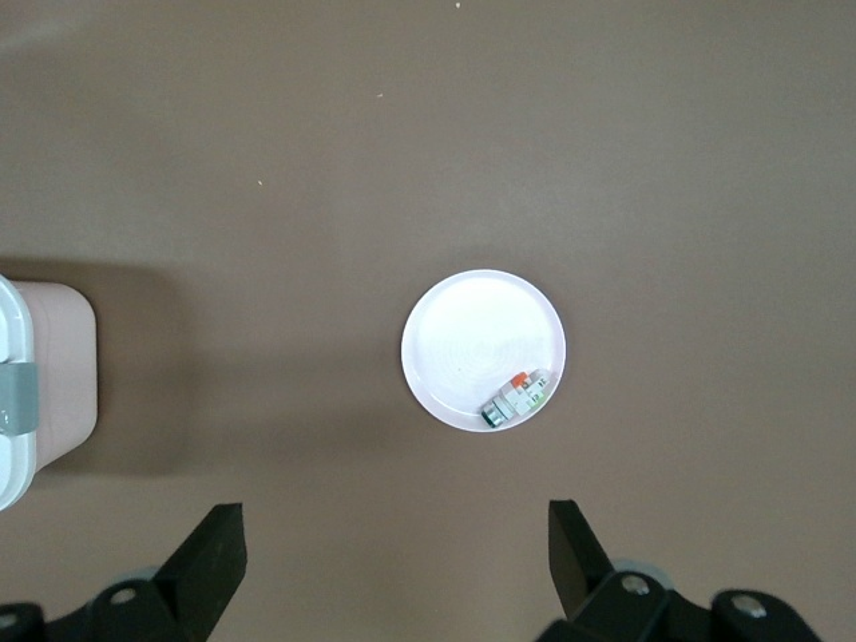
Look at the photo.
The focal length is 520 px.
How far ahead of the fingertips is the round white plate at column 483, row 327, measured along the gripper's pointing direction? No need to be exact. Write numbers in words.
Answer:
Forty-three centimetres.
the move, not forward, that aims the claw at the round white plate? No need to be exact. Write numbers in words.
Answer:
Seven centimetres to the right; one centimetre up.
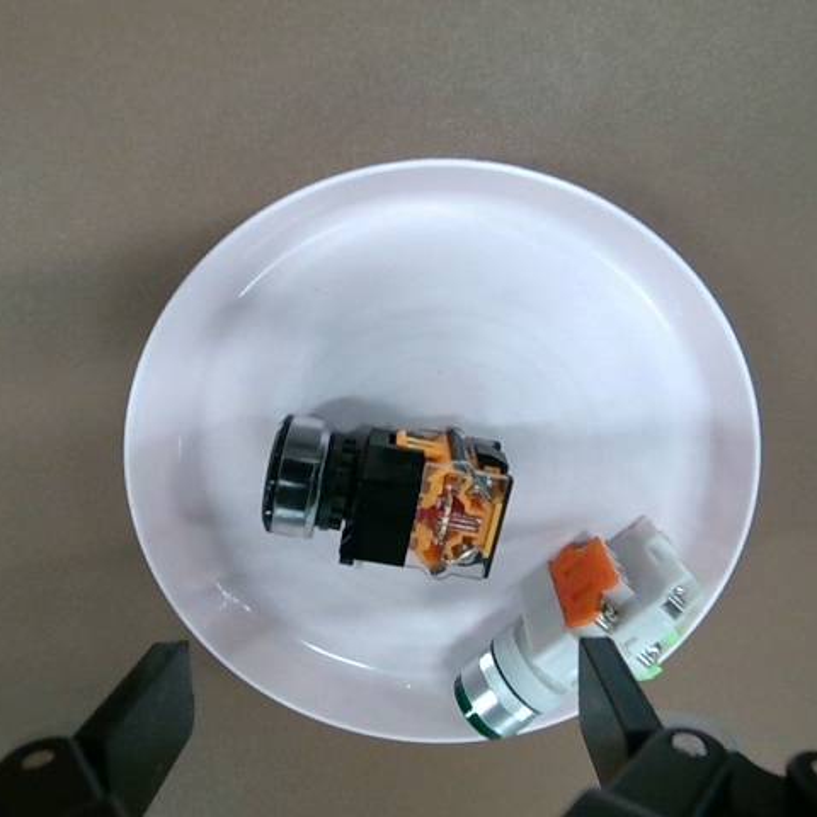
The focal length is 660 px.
How far ahead of the fingertips is the round white plate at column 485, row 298, measured along the gripper's pointing direction? No need to be exact. Write numbers in words.
Answer:
Four centimetres.
the move, not forward, that aims the claw at the round white plate? No need to be exact. Write numbers in words.
Answer:
Three centimetres to the right; nine centimetres up.
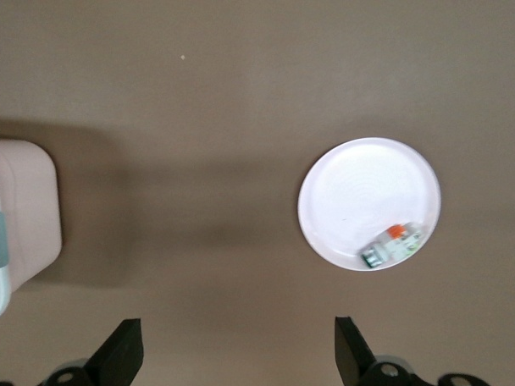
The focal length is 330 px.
How far ahead of the fingertips is the round white plate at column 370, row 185, measured along the gripper's pointing direction? No need to be exact. Write numbers in words.
Answer:
Twenty-nine centimetres.
the move, not forward, that aims the claw at the round white plate? No need to be exact. Write numbers in words.
Answer:
Sixteen centimetres to the right; five centimetres up.
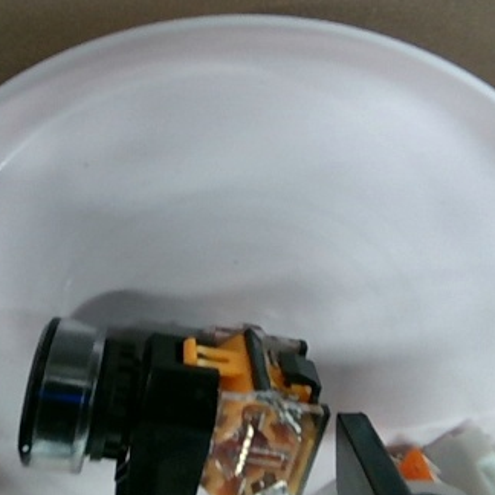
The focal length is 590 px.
the move, not forward, that aims the claw at the round white plate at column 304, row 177? No need to be exact. Write numbers in words.
Answer:
Three centimetres to the right; seven centimetres up.
